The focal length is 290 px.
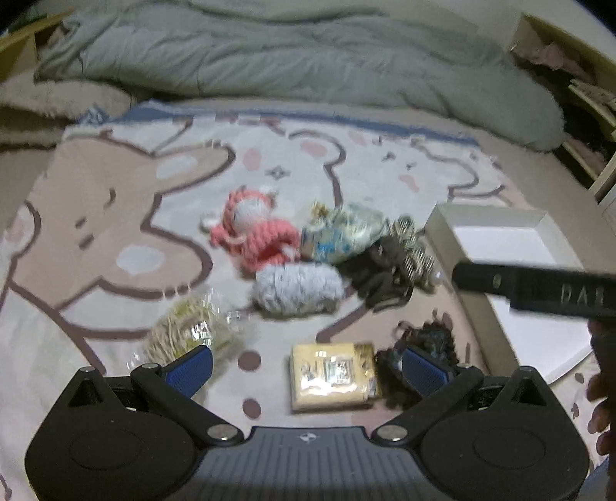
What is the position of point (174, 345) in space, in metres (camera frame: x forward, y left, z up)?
(0.216, 0.110, -0.052)

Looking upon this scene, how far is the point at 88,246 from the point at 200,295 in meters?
0.17

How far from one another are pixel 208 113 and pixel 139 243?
29.9 cm

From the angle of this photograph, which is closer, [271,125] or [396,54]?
[271,125]

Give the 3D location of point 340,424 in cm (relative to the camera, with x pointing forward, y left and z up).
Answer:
(22.7, -2.8, -12.3)

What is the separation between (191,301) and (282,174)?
0.769 feet

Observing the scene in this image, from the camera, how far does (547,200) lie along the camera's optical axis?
1.876 feet

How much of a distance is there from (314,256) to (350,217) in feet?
0.17

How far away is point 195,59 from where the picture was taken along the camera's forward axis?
1.479 ft

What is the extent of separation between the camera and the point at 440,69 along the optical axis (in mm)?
630

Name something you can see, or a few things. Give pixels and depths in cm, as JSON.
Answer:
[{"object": "shallow white cardboard box", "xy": [512, 239], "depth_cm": 41.1}, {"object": "cartoon-bear printed blanket", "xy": [116, 200], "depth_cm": 32.4}, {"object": "flat yellow wrapped packet", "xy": [333, 376], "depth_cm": 22.6}, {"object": "pink crocheted doll", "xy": [254, 235], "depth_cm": 26.7}]

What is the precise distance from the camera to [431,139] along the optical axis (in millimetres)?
539

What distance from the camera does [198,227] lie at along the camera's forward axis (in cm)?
32.1

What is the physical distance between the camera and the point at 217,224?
312 mm

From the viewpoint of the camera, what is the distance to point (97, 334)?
228 mm

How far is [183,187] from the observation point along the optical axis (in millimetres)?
352

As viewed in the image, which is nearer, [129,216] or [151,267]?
[151,267]

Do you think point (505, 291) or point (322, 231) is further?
point (322, 231)
